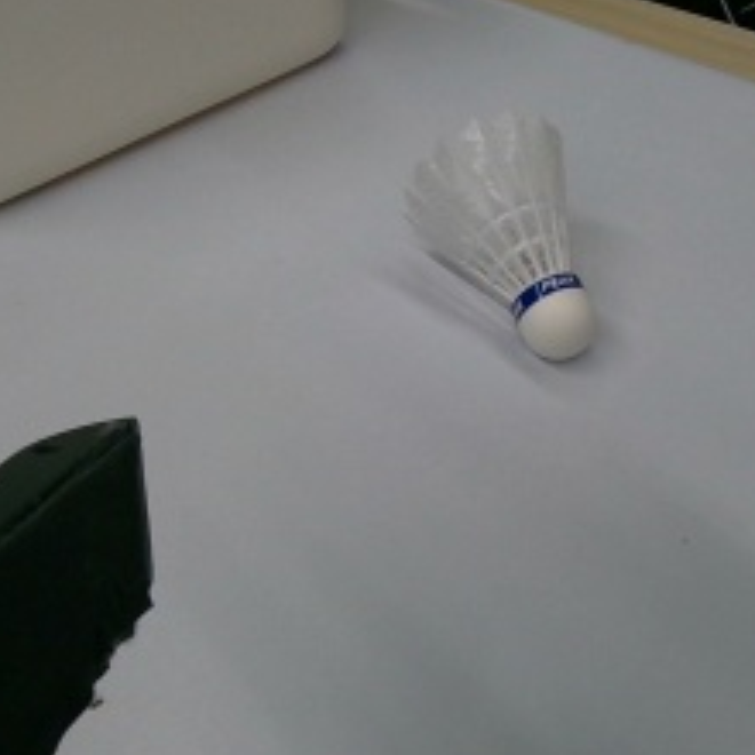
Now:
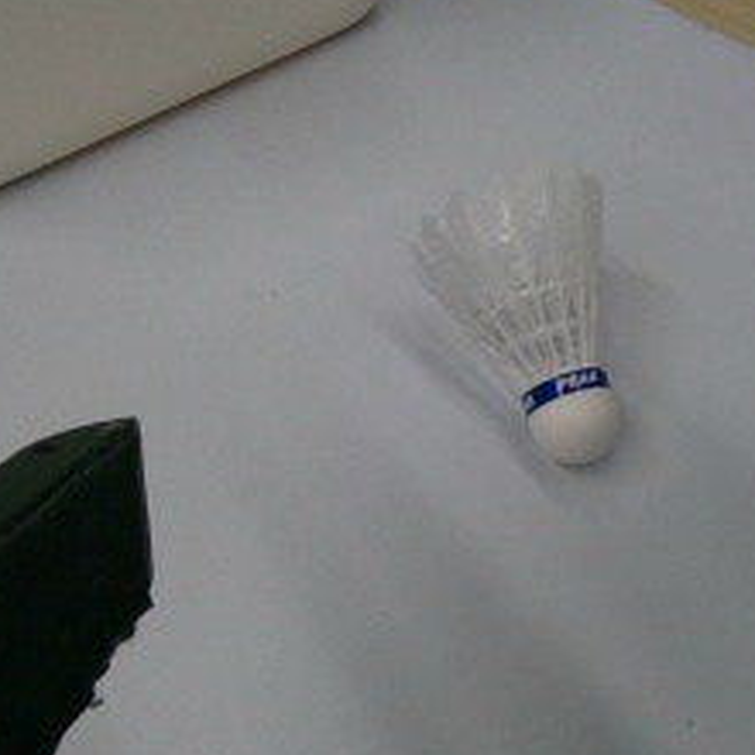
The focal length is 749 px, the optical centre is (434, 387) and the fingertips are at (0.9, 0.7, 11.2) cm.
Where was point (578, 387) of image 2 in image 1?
[557, 288]
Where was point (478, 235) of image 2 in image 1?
[463, 170]
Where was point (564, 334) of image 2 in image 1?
[542, 245]
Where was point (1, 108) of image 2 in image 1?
[21, 119]
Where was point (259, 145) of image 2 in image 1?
[252, 151]
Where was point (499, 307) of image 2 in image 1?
[485, 230]
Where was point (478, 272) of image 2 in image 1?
[466, 202]
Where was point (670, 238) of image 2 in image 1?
[622, 194]
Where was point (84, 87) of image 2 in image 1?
[94, 103]
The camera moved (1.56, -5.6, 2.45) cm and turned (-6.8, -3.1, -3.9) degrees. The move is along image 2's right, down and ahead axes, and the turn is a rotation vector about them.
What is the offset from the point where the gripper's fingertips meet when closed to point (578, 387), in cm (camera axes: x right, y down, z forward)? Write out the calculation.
In image 1: (557, 288)
Lens distortion: small
Without the rotation = (557, 288) rotated by (6.8, 3.1, 3.9) degrees = (612, 205)
Shift in y = 205 − 387 = -182 px
Pixels from centre = 205 − 387 = -182 px
Depth = (focal length × move down − pixels from centre × move ahead) / shift = (749 × (-5.6) − (-182) × 2.45) / (-182) = (-4194.4 − (-445.9)) / (-182) = -3748.5 / (-182) = 20.6 cm
Right of the camera = (x − centre x) × depth / focal length = (578 − 434) × 20.6 / 749 = 4.0 cm
Down from the camera = (y − centre y) × depth / focal length = (387 − 387) × 20.6 / 749 = 0.0 cm
From the fingertips = (right, down, depth) − fingertips = (4.0, 0.0, 20.6) − (0.9, 0.7, 11.2) = (3.1, -0.7, 9.4) cm
Would closing now pinch that exact spot? no
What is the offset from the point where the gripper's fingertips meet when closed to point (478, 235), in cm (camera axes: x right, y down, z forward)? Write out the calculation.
In image 1: (463, 170)
Lens distortion: small
Without the rotation = (463, 170) rotated by (6.8, 3.1, 3.9) degrees = (524, 73)
Shift in y = 73 − 235 = -162 px
Pixels from centre = 73 − 387 = -314 px
Depth = (focal length × move down − pixels from centre × move ahead) / shift = (749 × (-5.6) − (-314) × 2.45) / (-162) = (-4194.4 − (-769.3)) / (-162) = -3425.1 / (-162) = 21.1 cm
Right of the camera = (x − centre x) × depth / focal length = (478 − 434) × 21.1 / 749 = 1.2 cm
Down from the camera = (y − centre y) × depth / focal length = (235 − 387) × 21.1 / 749 = -4.3 cm
From the fingertips = (right, down, depth) − fingertips = (1.2, -4.3, 21.1) − (0.9, 0.7, 11.2) = (0.3, -5.0, 9.9) cm
Would closing now pinch that exact spot? no
